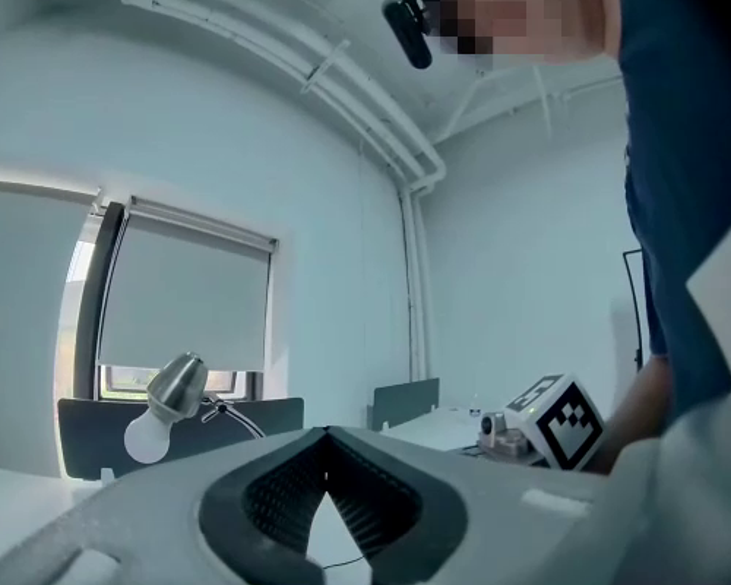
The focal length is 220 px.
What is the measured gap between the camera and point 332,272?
1185 mm

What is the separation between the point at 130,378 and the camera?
2.212 ft

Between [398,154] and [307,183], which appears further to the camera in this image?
[398,154]

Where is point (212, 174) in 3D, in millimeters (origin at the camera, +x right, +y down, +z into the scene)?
(-642, -541, 782)

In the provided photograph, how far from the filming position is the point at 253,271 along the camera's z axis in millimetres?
1016

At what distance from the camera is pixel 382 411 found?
3.535 ft

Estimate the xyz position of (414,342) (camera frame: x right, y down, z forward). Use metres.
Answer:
(0.374, 0.374, 1.635)

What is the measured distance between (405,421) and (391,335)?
56.3 cm

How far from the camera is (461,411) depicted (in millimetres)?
1412

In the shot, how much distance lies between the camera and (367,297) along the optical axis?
1362 millimetres

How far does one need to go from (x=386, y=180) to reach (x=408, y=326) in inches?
53.23

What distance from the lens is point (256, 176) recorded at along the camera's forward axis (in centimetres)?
95.6

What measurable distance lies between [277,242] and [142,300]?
2.316 feet

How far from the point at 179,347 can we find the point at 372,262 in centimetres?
120.2

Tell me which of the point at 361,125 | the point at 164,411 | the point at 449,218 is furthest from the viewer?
the point at 449,218

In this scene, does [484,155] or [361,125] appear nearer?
[361,125]

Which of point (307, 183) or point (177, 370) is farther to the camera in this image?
point (307, 183)

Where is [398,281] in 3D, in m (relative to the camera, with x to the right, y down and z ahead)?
(0.250, -0.085, 1.697)

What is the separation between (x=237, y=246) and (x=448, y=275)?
5.222 ft

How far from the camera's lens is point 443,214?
79.35 inches

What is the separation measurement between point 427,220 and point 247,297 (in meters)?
1.779

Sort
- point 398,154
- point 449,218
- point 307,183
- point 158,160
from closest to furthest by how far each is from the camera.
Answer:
1. point 158,160
2. point 307,183
3. point 398,154
4. point 449,218

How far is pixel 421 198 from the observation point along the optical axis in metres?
2.207
